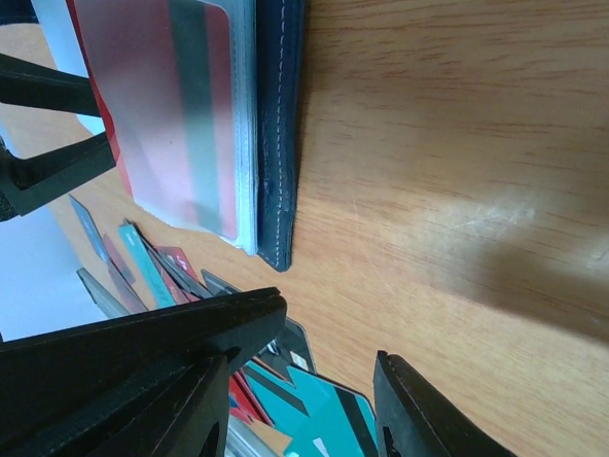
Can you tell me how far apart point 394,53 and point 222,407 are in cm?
8.6

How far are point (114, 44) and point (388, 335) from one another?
0.396 feet

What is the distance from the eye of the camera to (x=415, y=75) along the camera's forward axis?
0.080 metres

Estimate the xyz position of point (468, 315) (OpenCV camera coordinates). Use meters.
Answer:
(0.041, 0.022, 0.101)

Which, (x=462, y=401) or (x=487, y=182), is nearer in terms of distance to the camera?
(x=487, y=182)

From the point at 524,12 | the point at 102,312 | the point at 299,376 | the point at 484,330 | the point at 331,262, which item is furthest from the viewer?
the point at 102,312

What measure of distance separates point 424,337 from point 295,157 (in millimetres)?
64

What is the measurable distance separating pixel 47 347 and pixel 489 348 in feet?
0.317

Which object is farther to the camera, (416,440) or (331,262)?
(331,262)

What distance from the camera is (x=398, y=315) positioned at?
0.121 m

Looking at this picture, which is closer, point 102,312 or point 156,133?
point 156,133

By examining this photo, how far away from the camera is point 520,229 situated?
8.0 centimetres

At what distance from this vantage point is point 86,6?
0.112 m

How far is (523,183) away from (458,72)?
0.024 meters

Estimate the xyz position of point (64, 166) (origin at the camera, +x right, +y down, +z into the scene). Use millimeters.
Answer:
(-90, -23, 150)

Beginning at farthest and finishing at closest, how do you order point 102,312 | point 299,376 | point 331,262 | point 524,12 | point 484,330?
point 102,312
point 299,376
point 331,262
point 484,330
point 524,12

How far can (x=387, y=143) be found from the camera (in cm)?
9.3

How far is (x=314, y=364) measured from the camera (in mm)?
182

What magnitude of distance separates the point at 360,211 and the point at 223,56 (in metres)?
0.053

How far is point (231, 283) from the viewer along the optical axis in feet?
0.678

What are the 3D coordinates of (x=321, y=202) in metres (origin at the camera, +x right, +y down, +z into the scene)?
(0.005, -0.008, 0.120)

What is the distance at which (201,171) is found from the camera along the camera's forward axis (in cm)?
13.7

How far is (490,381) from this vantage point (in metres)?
0.107
